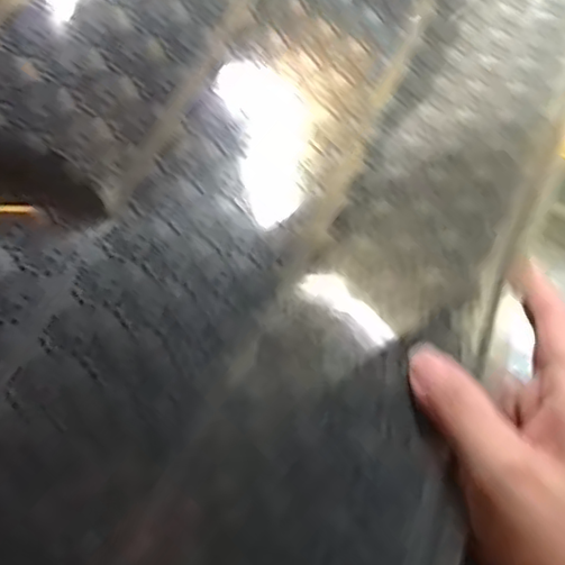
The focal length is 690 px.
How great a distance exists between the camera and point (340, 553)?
0.257 metres

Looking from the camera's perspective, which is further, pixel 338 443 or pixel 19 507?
pixel 19 507

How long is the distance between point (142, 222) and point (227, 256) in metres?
0.051

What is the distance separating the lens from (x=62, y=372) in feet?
1.140

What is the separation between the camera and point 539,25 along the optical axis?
0.473 m

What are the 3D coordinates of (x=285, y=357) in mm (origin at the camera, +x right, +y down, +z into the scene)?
(1, 32, 318)

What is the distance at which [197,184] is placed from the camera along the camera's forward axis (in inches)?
15.63

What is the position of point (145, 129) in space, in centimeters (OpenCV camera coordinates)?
(-7.9, -8.9, 39.1)

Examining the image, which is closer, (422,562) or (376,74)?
(422,562)

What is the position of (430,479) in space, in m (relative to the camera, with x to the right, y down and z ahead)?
(0.052, 0.068, 0.256)

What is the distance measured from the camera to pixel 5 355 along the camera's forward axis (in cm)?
34.3

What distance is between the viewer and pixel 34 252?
14.20 inches

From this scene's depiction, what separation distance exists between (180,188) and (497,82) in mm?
216

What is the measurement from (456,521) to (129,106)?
271mm

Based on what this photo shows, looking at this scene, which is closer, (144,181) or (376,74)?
(144,181)

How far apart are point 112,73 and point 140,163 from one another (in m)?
0.052

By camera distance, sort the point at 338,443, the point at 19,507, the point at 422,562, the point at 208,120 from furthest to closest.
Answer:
the point at 208,120 > the point at 19,507 > the point at 338,443 > the point at 422,562

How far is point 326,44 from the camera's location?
0.444m

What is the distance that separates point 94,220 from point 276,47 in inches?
6.36

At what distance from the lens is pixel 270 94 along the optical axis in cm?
42.4

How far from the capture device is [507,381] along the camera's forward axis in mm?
274

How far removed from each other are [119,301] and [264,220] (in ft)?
0.300

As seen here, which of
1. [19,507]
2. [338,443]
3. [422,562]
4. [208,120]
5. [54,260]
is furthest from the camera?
[208,120]
